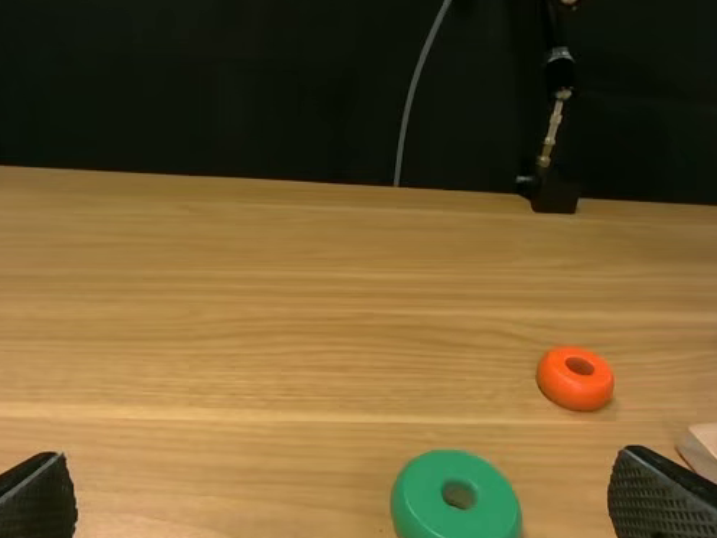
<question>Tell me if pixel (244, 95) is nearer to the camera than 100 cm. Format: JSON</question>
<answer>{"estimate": true}</answer>
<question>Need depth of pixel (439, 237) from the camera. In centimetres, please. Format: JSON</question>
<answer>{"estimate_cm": 52.3}</answer>
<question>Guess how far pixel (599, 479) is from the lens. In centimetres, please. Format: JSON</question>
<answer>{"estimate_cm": 29.0}</answer>
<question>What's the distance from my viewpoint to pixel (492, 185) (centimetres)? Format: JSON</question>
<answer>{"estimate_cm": 74.1}</answer>
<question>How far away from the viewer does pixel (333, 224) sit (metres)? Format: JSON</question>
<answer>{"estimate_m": 0.526}</answer>
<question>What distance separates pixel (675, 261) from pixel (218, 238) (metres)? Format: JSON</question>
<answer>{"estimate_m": 0.412}</answer>
